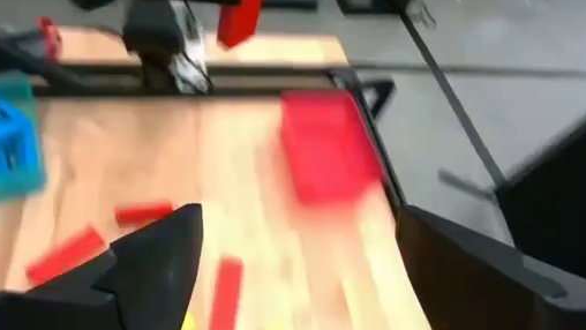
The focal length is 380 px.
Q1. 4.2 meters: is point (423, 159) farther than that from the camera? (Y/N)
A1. N.

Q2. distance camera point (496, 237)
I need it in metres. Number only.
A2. 1.7

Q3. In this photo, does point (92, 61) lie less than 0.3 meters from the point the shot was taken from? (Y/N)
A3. N.

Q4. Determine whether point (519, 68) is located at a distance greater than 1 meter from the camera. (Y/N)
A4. Y.

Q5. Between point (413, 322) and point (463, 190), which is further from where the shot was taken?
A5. point (463, 190)

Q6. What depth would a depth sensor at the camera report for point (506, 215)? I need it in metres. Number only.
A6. 1.7

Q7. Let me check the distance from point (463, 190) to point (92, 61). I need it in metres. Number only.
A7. 1.7

